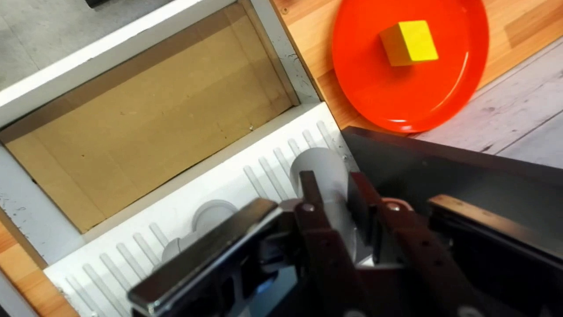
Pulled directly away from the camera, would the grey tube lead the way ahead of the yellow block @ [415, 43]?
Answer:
no
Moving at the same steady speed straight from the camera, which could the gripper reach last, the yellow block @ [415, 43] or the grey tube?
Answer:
the yellow block
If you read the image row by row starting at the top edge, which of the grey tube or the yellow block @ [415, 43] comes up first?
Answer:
the yellow block
